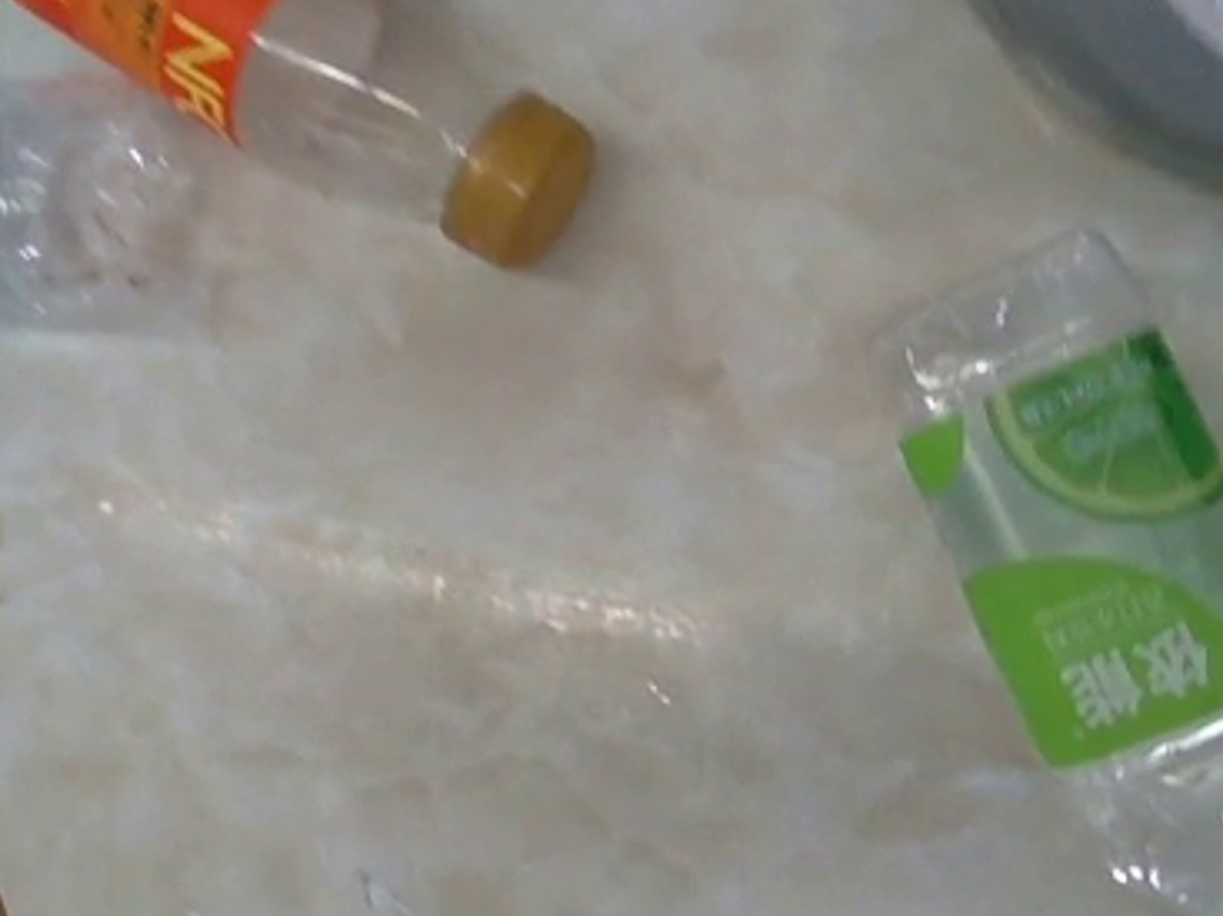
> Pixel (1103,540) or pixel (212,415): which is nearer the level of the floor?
Pixel (212,415)
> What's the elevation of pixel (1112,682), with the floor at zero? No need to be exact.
2 inches
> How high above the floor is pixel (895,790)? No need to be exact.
0 inches
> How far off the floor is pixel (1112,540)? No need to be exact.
2 inches
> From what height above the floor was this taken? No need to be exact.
13 inches
